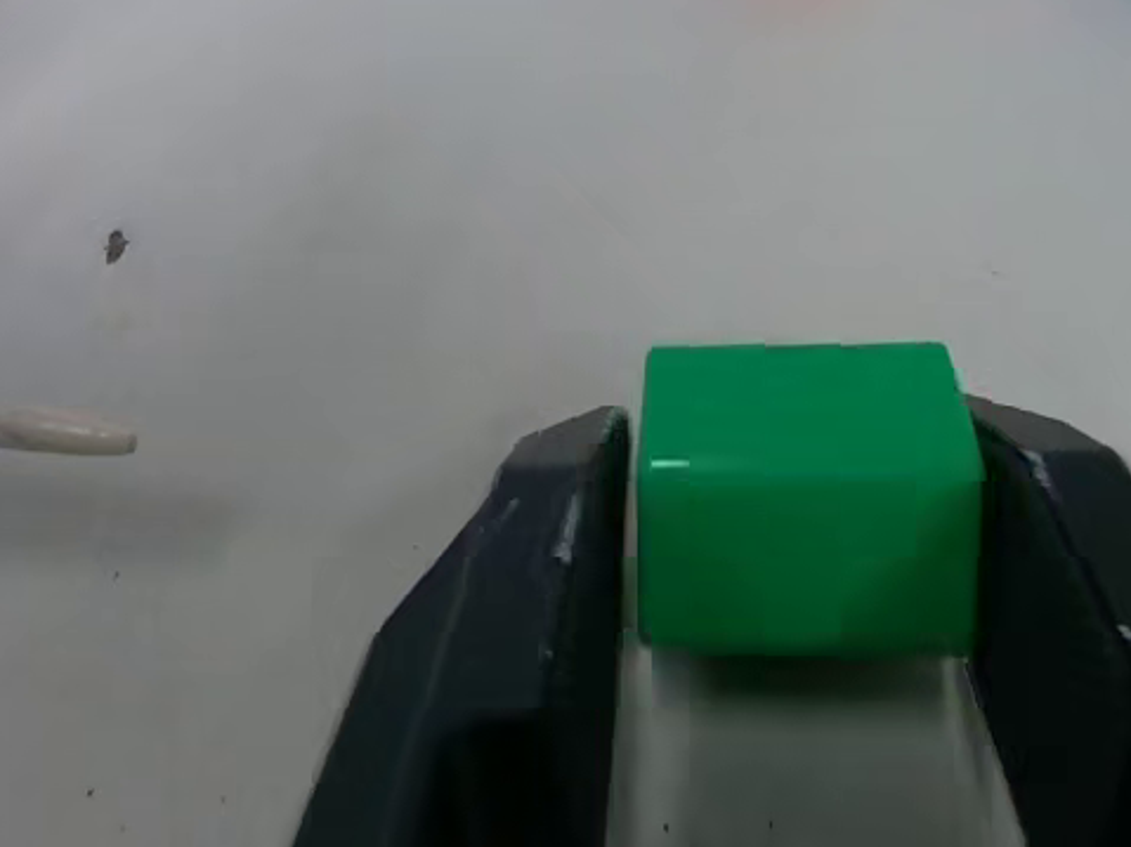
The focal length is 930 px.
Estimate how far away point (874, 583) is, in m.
0.081
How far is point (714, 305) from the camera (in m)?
0.137
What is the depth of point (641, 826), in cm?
8.6
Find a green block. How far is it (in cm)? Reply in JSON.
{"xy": [808, 508], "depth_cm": 7.9}
